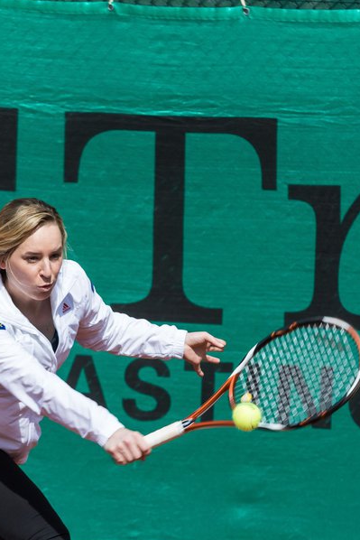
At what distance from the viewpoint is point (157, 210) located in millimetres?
14857

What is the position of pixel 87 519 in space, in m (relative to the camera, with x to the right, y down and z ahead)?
(-0.43, 1.14, 14.92)

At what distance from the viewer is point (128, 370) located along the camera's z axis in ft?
48.7

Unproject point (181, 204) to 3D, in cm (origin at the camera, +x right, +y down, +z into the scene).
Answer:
(1, -30, 1483)

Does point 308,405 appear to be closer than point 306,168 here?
Yes

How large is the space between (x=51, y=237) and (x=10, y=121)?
6.12m

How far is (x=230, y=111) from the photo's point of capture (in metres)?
14.8

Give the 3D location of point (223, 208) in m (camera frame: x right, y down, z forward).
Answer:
(0.20, -0.28, 14.73)

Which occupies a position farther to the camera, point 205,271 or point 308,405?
point 205,271

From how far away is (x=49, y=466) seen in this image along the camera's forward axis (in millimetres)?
14952

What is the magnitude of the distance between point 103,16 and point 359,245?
1670 mm

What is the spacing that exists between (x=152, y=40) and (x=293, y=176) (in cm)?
95

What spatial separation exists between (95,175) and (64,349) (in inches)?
216

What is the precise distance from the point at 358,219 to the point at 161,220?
3.19 feet

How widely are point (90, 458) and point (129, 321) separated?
198 inches

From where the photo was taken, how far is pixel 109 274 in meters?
14.9

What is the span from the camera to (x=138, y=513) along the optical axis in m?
14.8

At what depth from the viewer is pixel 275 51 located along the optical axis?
14763 mm

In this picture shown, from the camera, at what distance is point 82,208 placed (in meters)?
15.0

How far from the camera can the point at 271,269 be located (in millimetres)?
14586
